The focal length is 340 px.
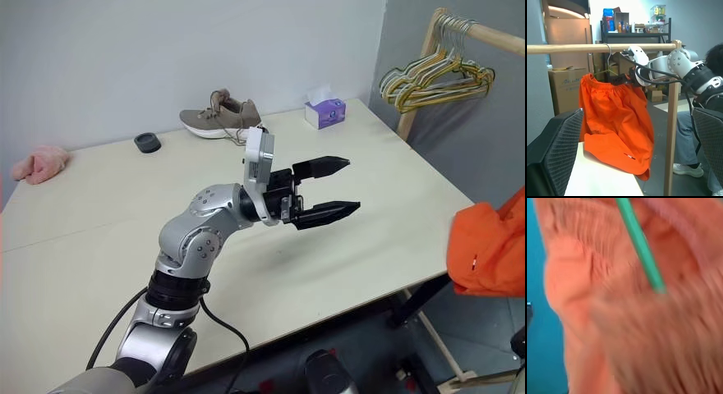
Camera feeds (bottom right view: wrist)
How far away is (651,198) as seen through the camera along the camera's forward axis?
11.2 centimetres

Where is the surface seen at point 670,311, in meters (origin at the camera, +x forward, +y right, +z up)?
(0.079, 0.011, -0.004)

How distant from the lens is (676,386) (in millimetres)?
80

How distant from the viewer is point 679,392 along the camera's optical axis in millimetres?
81

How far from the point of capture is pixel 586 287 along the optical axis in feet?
0.36

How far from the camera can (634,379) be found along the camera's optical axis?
0.08m

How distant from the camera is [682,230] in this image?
10.3cm

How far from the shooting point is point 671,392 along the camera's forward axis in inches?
3.16

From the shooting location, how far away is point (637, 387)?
79 millimetres

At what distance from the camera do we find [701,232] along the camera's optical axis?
0.320ft
